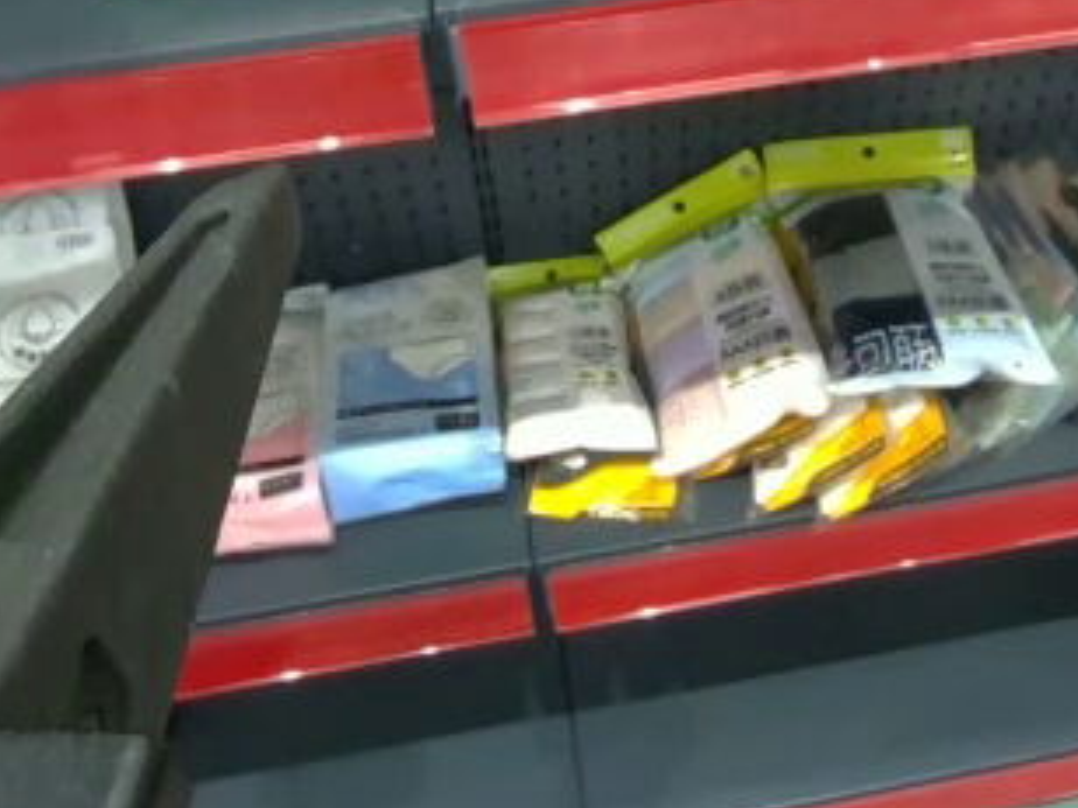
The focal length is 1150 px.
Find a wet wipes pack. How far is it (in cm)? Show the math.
Position in the image: (414, 449)
Endpoints: (333, 399), (493, 382)
Size in pixels = √((493 - 333)² + (399 - 382)²) = 161 px
Real size ≈ 10.6 cm
Distance = focal length · real size / size in pixels = 1150 · 10.6 / 161 = 75.7 cm
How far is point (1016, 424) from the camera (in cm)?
71.6
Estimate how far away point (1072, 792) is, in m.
0.989
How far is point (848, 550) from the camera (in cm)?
72.8
